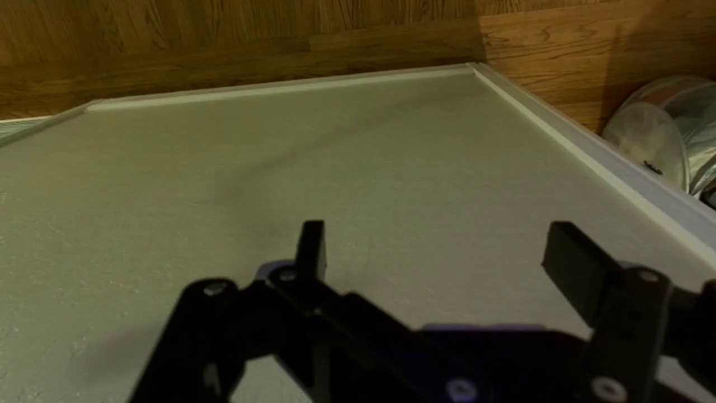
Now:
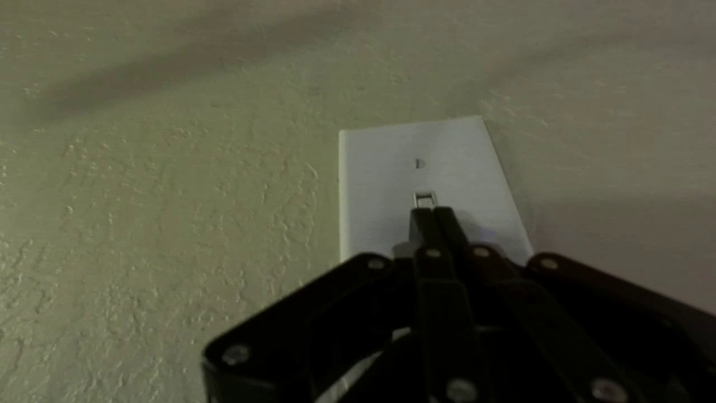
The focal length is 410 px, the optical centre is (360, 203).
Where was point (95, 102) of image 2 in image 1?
[129, 364]
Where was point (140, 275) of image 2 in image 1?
out of view
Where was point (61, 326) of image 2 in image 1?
out of view
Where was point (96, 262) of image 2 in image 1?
out of view
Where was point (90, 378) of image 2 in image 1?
out of view
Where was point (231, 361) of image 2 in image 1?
on the gripper
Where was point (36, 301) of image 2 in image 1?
out of view
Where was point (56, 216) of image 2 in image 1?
out of view
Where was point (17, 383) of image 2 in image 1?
out of view
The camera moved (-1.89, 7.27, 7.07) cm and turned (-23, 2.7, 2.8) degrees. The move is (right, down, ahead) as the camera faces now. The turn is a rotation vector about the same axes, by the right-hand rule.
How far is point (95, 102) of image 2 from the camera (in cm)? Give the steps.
Same point in image 1: (129, 364)
Lens distortion: small
Without the rotation = (129, 364) rotated by (23, -2.7, -2.8) degrees = (125, 204)
Parallax in y = 204 − 102 = 102 px
Pixels from centre = 204 − 203 = 1 px
Depth = (focal length × move down − pixels from centre × move ahead) ÷ parallax = (410 × 7.27 − 1 × 7.07) ÷ 102 = (2980.7 − 7.07) ÷ 102 = 2973.63 ÷ 102 = 29.2 cm
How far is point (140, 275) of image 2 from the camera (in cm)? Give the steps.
Same point in image 1: out of view, so can't triangulate
Depth by eye ≈ 19.4 cm
